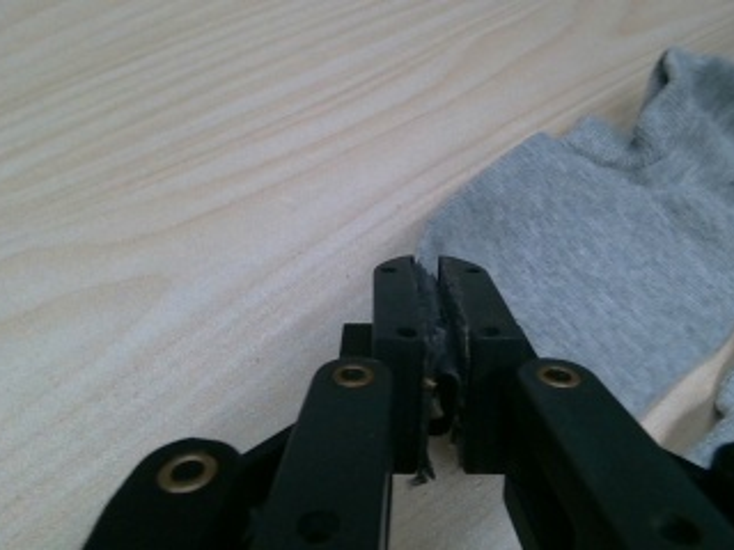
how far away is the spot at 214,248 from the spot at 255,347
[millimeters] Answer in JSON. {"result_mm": 32}
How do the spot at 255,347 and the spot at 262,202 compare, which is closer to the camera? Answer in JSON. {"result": "spot at 255,347"}
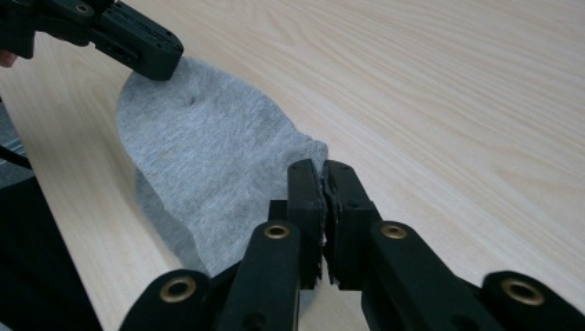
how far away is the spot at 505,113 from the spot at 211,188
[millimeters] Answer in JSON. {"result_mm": 220}
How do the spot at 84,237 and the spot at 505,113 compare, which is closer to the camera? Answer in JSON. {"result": "spot at 84,237"}
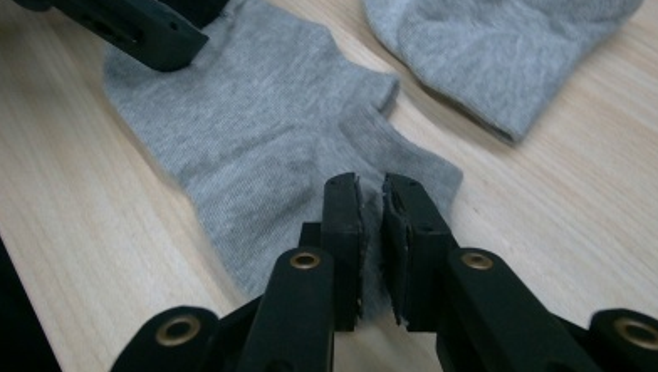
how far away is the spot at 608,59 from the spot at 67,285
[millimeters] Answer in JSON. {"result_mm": 206}
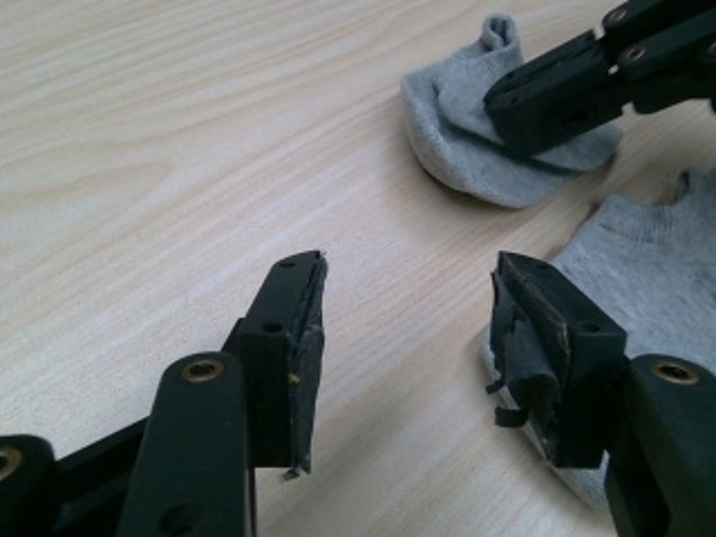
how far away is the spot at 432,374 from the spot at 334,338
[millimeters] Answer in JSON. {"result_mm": 31}
